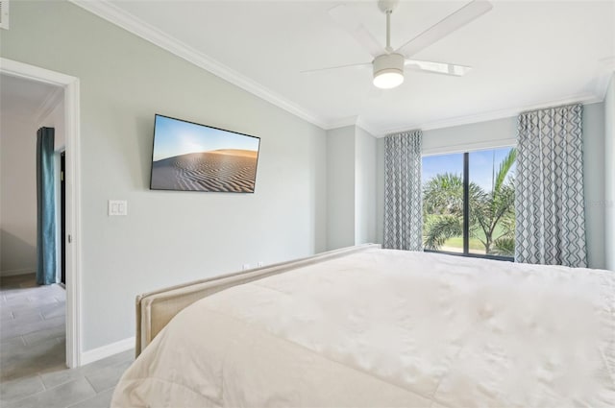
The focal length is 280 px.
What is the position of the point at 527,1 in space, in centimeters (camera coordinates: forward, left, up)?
(187, -149, 137)

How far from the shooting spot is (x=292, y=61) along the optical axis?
2674mm

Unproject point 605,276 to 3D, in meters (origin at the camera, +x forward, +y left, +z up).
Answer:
(1.54, -1.67, -0.40)

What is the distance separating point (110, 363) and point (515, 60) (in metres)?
4.23

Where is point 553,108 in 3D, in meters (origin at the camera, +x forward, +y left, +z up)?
(3.46, -3.08, 1.21)

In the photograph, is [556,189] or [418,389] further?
[556,189]

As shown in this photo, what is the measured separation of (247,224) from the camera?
125 inches

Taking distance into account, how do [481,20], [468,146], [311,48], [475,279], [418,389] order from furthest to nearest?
1. [468,146]
2. [311,48]
3. [481,20]
4. [475,279]
5. [418,389]

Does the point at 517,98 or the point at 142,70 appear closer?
the point at 142,70

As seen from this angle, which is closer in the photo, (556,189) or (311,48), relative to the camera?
(311,48)

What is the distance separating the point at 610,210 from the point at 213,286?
397 centimetres

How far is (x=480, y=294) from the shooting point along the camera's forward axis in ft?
3.83

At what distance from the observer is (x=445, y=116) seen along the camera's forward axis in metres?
4.07

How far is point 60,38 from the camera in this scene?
1880mm

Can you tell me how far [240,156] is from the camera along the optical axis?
9.76 ft

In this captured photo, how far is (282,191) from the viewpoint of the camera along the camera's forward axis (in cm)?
367

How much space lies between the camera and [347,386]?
64cm

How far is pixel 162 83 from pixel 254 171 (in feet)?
3.94

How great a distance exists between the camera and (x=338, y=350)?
0.74m

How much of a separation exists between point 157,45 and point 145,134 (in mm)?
784

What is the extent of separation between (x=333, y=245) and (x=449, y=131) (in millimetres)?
2524

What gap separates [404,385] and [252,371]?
0.40 m

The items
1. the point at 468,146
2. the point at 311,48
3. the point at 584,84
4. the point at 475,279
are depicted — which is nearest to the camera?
the point at 475,279
